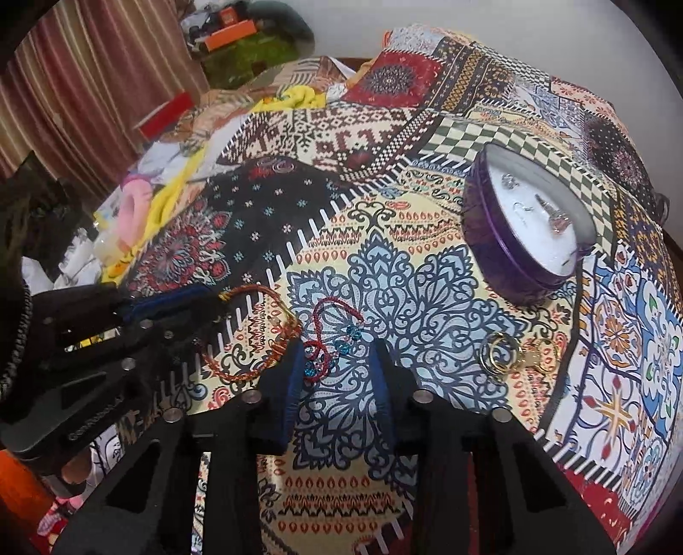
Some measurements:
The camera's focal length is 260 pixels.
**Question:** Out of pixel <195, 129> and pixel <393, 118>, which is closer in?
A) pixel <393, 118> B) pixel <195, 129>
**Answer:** A

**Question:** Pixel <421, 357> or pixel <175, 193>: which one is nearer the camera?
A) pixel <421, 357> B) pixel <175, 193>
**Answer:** A

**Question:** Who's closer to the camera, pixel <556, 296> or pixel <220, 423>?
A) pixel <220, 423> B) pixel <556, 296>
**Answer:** A

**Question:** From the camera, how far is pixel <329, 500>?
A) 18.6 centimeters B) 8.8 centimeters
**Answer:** B

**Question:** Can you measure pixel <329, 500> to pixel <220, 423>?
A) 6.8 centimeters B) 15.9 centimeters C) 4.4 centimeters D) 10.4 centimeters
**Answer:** A

